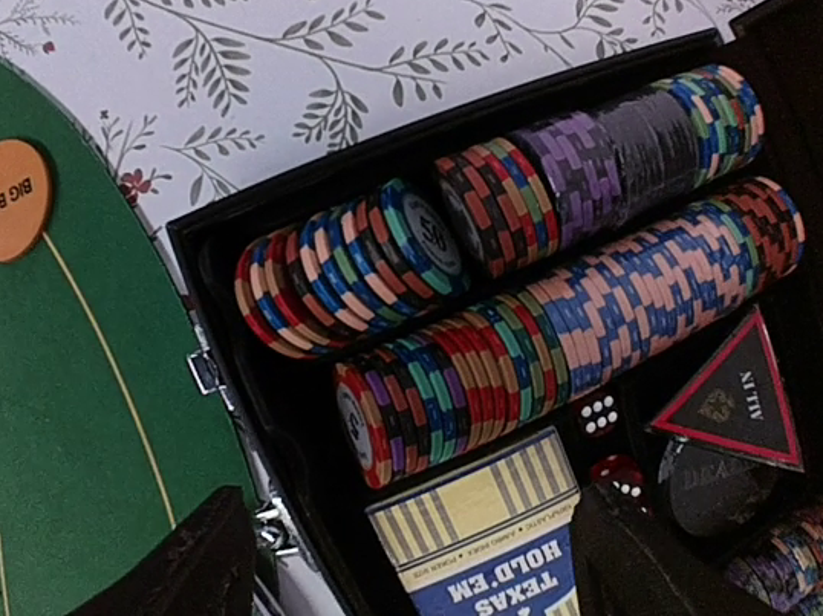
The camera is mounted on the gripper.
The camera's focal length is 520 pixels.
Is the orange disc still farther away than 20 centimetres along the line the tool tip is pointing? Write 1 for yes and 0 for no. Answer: 0
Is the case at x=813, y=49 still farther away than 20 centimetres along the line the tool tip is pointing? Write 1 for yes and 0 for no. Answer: 0
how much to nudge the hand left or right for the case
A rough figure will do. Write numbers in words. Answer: fourteen centimetres right
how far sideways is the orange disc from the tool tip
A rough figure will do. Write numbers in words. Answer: sixteen centimetres left
